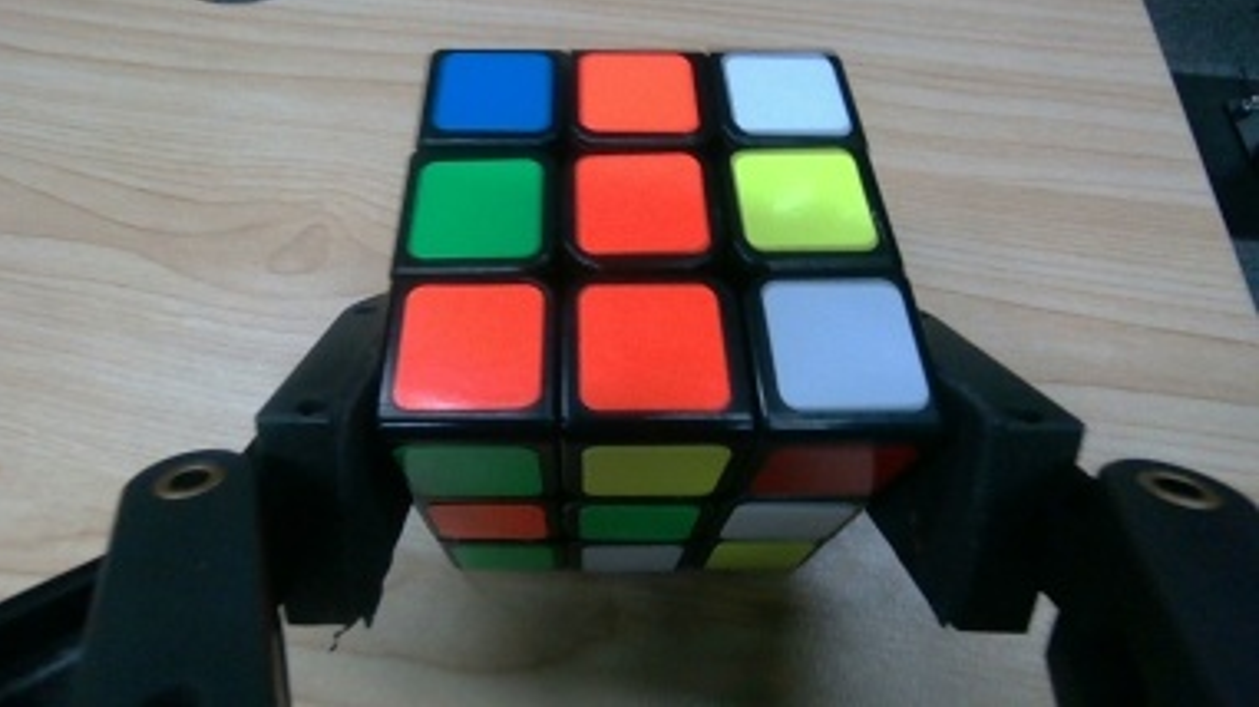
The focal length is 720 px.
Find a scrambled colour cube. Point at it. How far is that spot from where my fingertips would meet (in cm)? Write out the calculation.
Where the fingertips would meet: at (614, 352), depth ≈ 11.2 cm
Scrambled colour cube: at (649, 295), depth ≈ 7.0 cm
Forward = object depth − fingertip depth = 7.0 − 11.2 = -4.2 cm
Right of the fingertips ≈ 0.0 cm
Down from the fingertips ≈ -0.8 cm
Straight-line distance = √(forward² + right² + down²) = √((-4.2)² + 0.0² + (-0.8)²) = 4.3 cm
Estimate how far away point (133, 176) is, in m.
0.171
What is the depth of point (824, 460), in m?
0.067
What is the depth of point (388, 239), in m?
0.156
